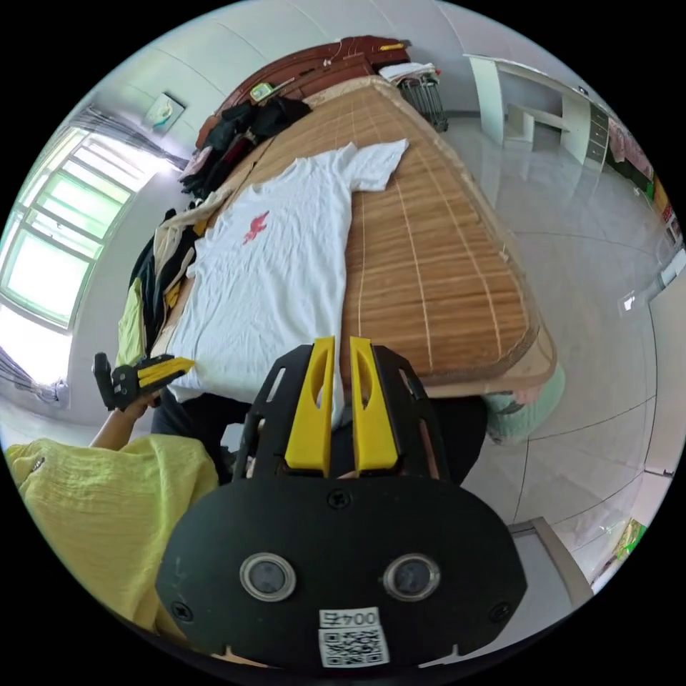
Please compare the point at 303,316 and the point at 394,484 and say which is nearer to the camera. Use a full sentence. -> Between the point at 303,316 and the point at 394,484, the one closer to the camera is the point at 394,484.
How much distance separates the camera from the point at 252,346 (cm)? Use a full sentence. -> The distance from the camera to the point at 252,346 comes out to 28.9 centimetres.
Tell me which of the point at 186,347 and the point at 424,439 sits nearer to the lens. Use a full sentence. -> Between the point at 186,347 and the point at 424,439, the lens is nearest to the point at 424,439.
What's the extra depth of the point at 496,371 beyond the point at 279,507 (cm)? Use a full sentence. -> Behind the point at 279,507, at a greater camera distance, sits the point at 496,371, by 11.5 centimetres.
